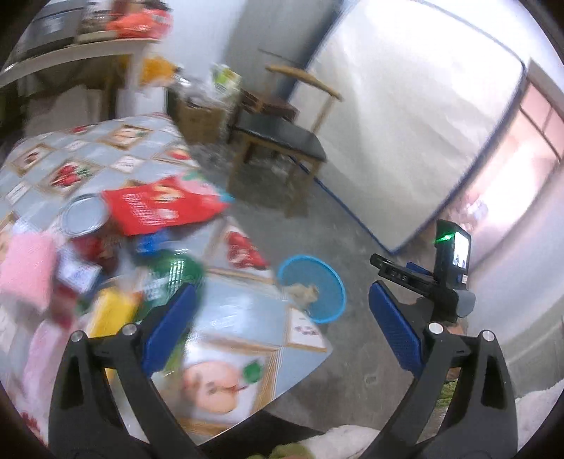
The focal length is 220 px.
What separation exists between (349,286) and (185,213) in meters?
0.94

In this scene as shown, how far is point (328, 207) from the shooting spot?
1481mm

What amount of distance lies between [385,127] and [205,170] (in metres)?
1.19

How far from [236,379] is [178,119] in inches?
60.23

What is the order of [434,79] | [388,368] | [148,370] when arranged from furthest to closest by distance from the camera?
[434,79], [388,368], [148,370]

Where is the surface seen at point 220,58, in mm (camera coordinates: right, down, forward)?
(-616, -1641, 1602)

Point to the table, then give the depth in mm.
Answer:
(246, 353), 227 mm

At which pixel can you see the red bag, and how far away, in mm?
(162, 208), 296 mm

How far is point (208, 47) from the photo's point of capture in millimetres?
1443

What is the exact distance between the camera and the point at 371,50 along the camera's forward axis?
3.629 ft

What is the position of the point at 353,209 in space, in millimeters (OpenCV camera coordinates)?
(505, -119, 1519)

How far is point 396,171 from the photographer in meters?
1.24

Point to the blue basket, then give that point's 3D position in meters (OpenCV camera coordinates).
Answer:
(331, 282), at (0.178, 0.210, 0.768)

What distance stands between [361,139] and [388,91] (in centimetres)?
41.3

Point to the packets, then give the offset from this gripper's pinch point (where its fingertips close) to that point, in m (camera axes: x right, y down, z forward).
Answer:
(114,312), offset (-0.148, 0.041, 0.005)

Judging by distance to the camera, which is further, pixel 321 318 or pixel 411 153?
pixel 411 153

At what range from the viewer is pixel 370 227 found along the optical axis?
146.0 cm

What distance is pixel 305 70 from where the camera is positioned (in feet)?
4.97

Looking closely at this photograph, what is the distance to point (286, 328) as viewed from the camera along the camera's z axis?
0.27 meters

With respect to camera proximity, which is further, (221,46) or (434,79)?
(221,46)

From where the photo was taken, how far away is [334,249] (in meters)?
1.20
